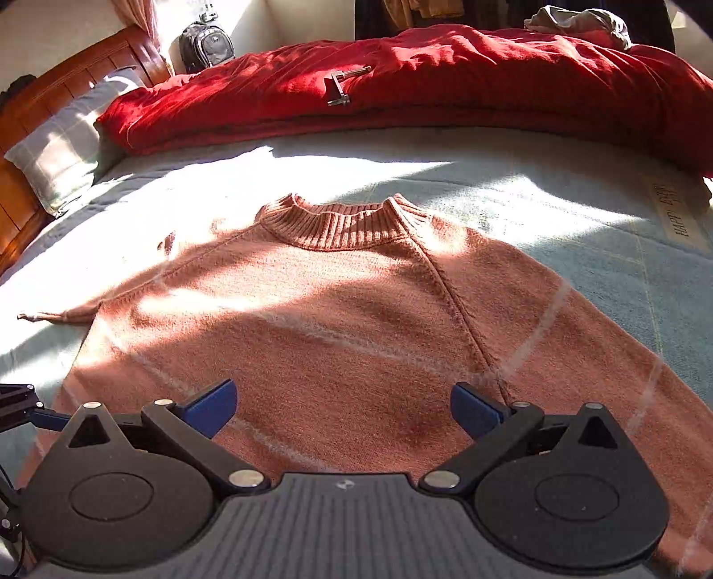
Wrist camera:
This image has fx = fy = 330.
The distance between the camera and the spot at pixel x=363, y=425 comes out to 19.5 centimetres.
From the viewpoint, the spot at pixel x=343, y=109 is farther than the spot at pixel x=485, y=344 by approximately 30.1 centimetres.
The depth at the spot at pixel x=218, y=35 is 126.0 centimetres.
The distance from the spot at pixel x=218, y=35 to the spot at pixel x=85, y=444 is 202.8 centimetres.
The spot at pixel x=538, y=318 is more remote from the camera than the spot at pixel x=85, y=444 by 14.8 centimetres.
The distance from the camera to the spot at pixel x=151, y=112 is 78.0 centimetres.
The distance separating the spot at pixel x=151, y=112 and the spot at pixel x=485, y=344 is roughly 110.4 centimetres.
